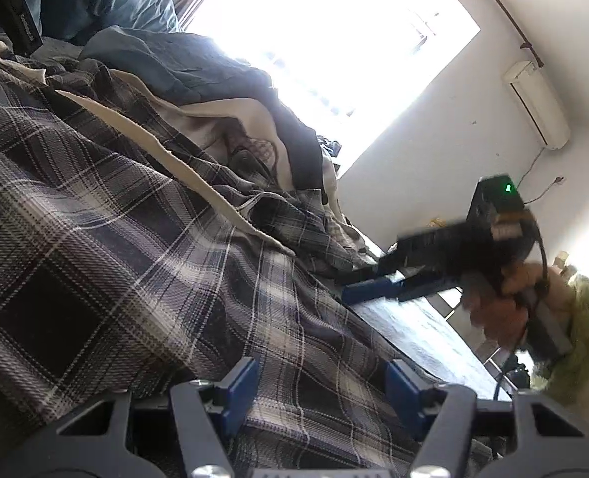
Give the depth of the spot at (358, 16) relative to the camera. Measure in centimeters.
259.6
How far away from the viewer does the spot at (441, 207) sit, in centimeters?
269.3
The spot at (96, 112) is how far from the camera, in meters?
0.235
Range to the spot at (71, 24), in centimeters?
52.4
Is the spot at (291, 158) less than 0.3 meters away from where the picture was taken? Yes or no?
no
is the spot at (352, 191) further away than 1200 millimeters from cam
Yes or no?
yes
